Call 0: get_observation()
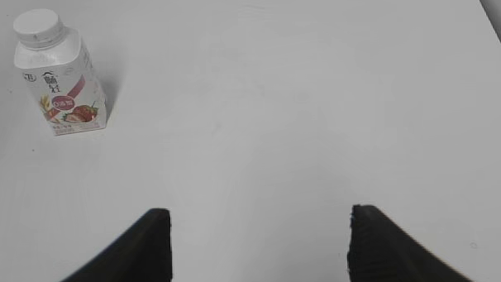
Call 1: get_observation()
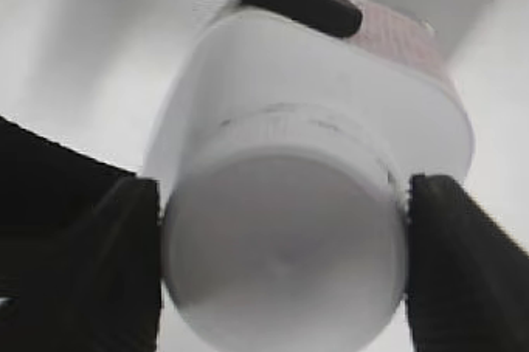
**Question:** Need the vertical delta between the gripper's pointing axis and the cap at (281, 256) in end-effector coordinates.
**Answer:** 0.001 metres down

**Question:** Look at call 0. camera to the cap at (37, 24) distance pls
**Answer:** 0.346 metres

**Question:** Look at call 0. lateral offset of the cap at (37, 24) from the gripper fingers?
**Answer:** 0.185 metres to the left

